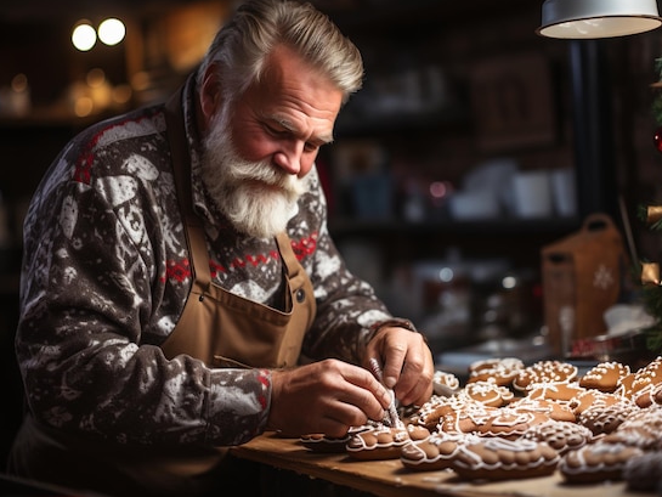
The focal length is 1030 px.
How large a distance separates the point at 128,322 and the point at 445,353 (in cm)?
188

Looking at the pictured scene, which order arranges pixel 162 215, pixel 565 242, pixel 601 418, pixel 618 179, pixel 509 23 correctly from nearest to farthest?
1. pixel 601 418
2. pixel 162 215
3. pixel 565 242
4. pixel 618 179
5. pixel 509 23

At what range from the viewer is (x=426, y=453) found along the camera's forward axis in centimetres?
186

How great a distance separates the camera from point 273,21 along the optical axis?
2.46 metres

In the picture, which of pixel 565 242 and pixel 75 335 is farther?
pixel 565 242

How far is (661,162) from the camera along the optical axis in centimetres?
432

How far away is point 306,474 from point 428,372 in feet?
1.41

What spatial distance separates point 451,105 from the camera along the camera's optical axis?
17.6ft

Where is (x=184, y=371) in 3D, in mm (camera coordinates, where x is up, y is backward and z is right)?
(-253, -2125, -303)

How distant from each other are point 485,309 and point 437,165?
138cm

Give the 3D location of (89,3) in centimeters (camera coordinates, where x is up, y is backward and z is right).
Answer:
(166, -698, -164)

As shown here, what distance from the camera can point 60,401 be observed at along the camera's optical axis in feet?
7.02

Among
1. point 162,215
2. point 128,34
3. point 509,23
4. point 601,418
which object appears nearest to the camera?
point 601,418

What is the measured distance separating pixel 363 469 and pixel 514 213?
324 centimetres

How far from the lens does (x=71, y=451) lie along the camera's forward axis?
237cm

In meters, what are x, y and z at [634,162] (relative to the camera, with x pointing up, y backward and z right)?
(0.37, -4.48, 1.32)

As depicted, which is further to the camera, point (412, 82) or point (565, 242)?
point (412, 82)

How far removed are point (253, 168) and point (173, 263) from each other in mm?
294

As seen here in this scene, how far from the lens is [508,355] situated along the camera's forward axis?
10.8 feet

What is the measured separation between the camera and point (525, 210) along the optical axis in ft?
15.9

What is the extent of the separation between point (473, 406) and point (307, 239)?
0.76 metres

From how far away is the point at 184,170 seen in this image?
248 cm
